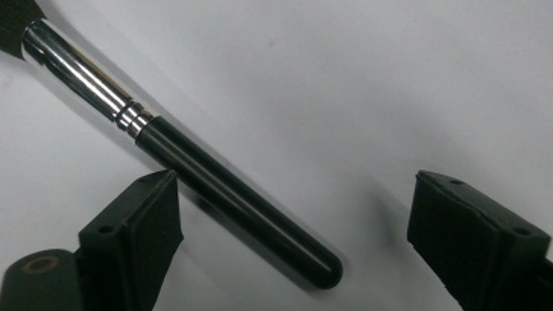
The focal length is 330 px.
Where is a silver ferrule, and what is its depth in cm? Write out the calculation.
Position in the image: (50, 50)
Edges: (26, 31), (141, 131)
Apparent size = sqrt((141 - 26)**2 + (131 - 31)**2) = 152 px
Actual size ~ 4.4 cm
Depth = focal length * actual size / apparent size = 330 * 4.4 / 152 = 9.6 cm
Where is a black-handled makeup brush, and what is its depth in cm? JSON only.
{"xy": [6, 23], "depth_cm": 9.6}
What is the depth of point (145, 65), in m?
0.112
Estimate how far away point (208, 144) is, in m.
0.111
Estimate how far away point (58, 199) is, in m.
0.108
